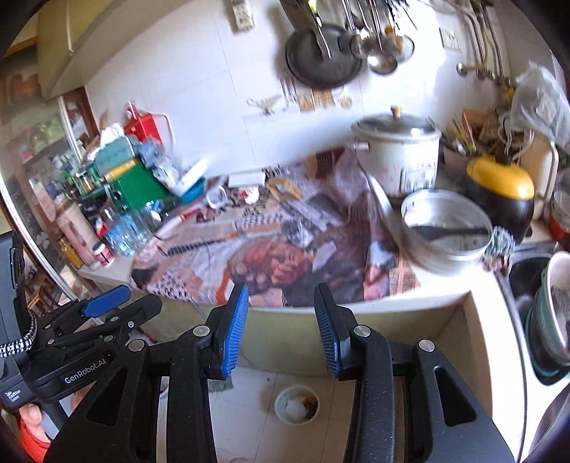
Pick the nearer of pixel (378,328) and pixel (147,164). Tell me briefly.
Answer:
Pixel (378,328).
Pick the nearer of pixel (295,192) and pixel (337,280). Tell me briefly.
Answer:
Pixel (337,280).
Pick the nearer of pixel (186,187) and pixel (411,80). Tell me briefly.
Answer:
Pixel (411,80).
